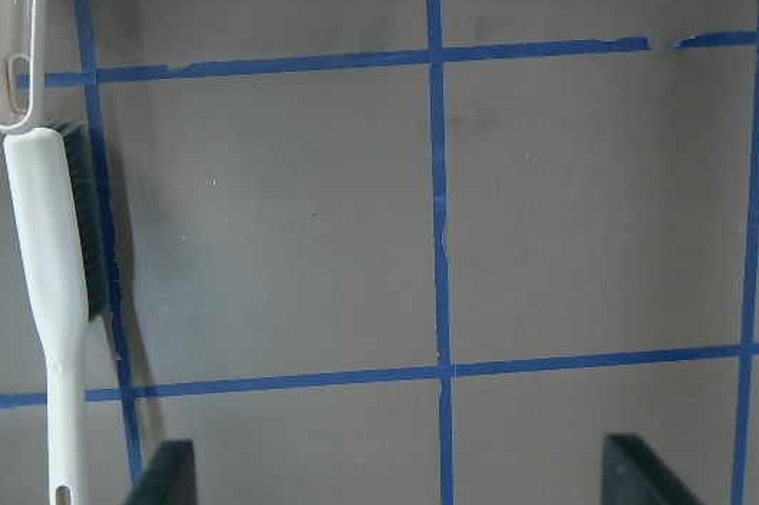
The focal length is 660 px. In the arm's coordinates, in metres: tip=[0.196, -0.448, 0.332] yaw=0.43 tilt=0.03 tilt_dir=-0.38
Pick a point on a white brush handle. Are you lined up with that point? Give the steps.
White brush handle: at (35, 154)
Going straight down, the gripper lands at: (353, 236)
Error right in the image ≈ -0.202 m
Error up in the image ≈ 0.066 m
Image right, in the arm's axes = (cos(yaw), sin(yaw)) = (cos(0.43), sin(0.43)) = (0.909, 0.417)
Image up, in the arm's axes = (-sin(yaw), cos(yaw)) = (-0.417, 0.909)
Move = error right × image right + error up × image up = -0.202 × (0.909, 0.417) + 0.066 × (-0.417, 0.909) = (-0.211, -0.024) m
Target = tip + move = (0.196, -0.448) + (-0.211, -0.024) = (-0.015, -0.472) m
Length of the move = √((-0.211)² + (-0.024)²) = 0.212 m
Lined up (within 0.02 m)? 0.212 ≥ 0.02, so no
